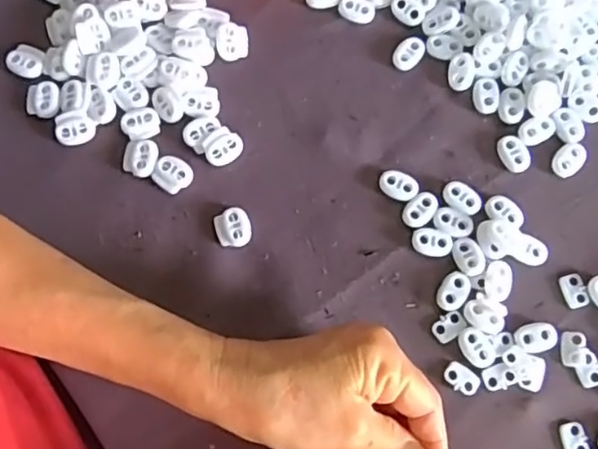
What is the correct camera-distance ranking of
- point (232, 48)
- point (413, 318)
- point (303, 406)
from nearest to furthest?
point (303, 406) < point (413, 318) < point (232, 48)

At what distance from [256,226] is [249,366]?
0.335ft

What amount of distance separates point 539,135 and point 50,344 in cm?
28.8

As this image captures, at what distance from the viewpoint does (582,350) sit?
1.095 feet

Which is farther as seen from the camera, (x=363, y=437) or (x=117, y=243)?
(x=117, y=243)

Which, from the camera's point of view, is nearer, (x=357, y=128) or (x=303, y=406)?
(x=303, y=406)

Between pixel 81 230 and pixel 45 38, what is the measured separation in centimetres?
12.3

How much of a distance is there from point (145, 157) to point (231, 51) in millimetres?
84

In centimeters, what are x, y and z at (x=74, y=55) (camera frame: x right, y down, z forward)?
(-13.3, -10.0, 36.5)

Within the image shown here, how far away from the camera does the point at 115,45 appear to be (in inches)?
14.36

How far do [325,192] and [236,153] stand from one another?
57 millimetres

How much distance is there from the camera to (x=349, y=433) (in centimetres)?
26.4

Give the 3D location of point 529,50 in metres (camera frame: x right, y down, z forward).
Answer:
(0.139, -0.105, 0.372)

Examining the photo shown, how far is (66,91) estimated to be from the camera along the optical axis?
36.5 cm

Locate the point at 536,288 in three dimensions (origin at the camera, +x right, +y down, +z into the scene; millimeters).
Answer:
(132, 36, 342)

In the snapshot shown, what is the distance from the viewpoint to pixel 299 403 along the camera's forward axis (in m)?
0.26

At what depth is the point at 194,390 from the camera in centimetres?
26.5

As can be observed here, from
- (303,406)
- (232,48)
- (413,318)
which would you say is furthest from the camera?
(232,48)

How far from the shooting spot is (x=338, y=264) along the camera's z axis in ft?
1.13

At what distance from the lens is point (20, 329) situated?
0.27m

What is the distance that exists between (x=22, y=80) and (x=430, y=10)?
251mm

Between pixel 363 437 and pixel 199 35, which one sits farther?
pixel 199 35

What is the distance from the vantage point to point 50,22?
1.230ft
